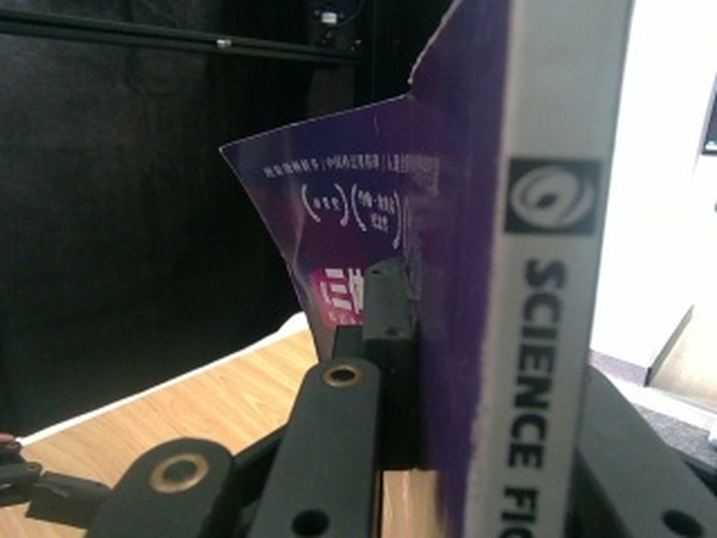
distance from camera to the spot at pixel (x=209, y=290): 4.6 ft
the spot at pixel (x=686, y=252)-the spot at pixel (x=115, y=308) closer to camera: the spot at pixel (x=115, y=308)
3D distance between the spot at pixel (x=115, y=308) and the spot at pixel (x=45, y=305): 0.5 ft
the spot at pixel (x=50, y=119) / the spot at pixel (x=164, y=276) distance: 1.4 ft
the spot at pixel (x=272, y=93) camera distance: 4.5 ft
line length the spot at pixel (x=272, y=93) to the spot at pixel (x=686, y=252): 5.1 ft
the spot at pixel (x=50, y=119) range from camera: 3.4 ft
